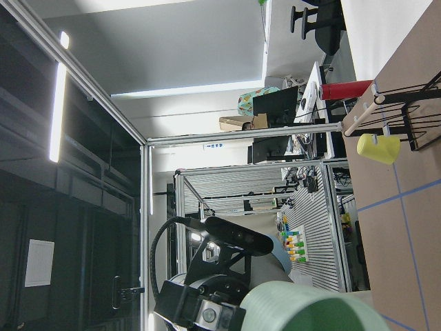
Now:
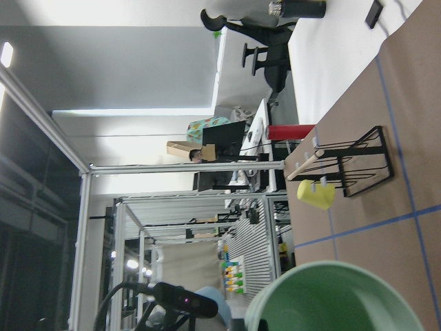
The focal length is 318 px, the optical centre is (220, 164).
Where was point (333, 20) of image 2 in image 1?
out of view
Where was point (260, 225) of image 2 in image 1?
[319, 192]
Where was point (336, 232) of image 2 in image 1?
[403, 190]
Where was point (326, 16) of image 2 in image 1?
out of view
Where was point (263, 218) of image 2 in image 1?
[322, 186]
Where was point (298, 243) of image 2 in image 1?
[361, 206]
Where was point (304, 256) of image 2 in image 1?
[368, 220]
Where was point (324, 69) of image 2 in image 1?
[384, 15]
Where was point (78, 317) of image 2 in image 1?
[147, 276]
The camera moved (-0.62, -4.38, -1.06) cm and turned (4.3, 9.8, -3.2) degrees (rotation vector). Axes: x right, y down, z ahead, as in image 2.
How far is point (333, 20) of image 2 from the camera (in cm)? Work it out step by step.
Match in image 1: out of view, so can't triangulate
Depth ≈ 123.4 cm
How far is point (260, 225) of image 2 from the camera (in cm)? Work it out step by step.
Match in image 1: (319, 192)
Lens distortion: small
Without the rotation = (319, 192) rotated by (-4.3, -9.8, 3.2) degrees = (260, 219)
Parallax in y = 219 - 225 = -6 px, too small to triangulate
Depth ≈ 221.2 cm
